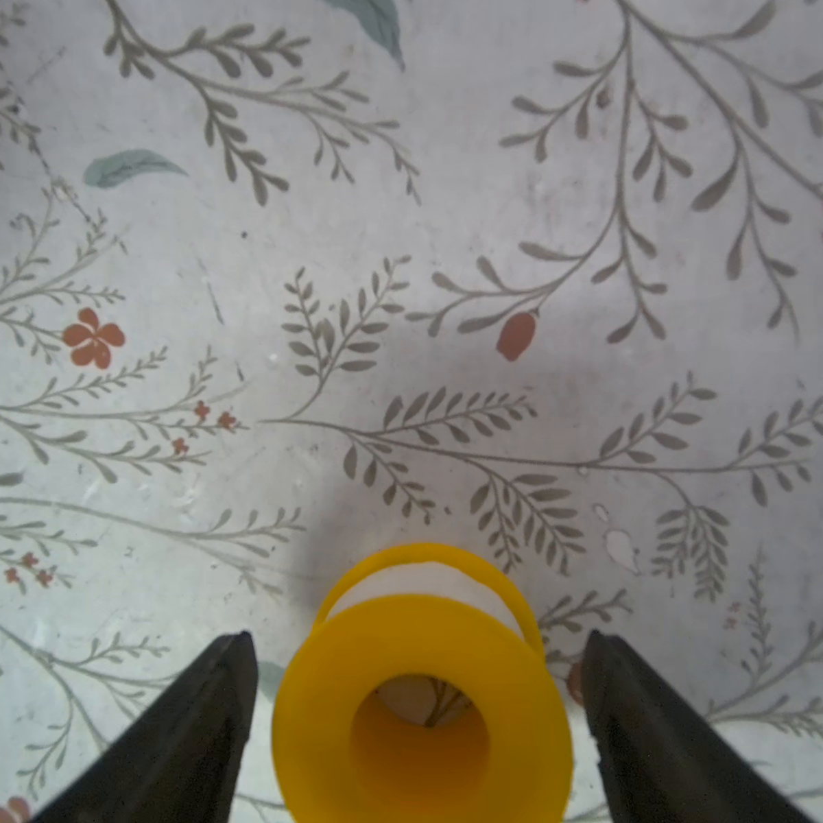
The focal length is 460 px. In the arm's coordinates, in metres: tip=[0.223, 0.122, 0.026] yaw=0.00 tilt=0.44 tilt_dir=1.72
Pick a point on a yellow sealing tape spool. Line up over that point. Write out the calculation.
Yellow sealing tape spool: at (365, 767)
Going straight down, the gripper lands at: (423, 623)
Offset right in the image ≈ -0.010 m
Offset up in the image ≈ -0.015 m
Image right, in the arm's axes = (cos(yaw), sin(yaw)) = (cos(0.00), sin(0.00)) = (1.000, 0.000)
Image up, in the arm's axes = (-sin(yaw), cos(yaw)) = (0.000, 1.000)
Move = offset right × image right + offset up × image up = -0.010 × (1.000, 0.000) + (-0.015) × (0.000, 1.000) = (-0.010, -0.015) m
Goal = tip + move = (0.223, 0.122) + (-0.010, -0.015) = (0.213, 0.107) m
Distance to move = √((-0.010)² + (-0.015)²) = 0.018 m
Lined up to begin with (within 0.02 m)? 0.018 < 0.02, so yes
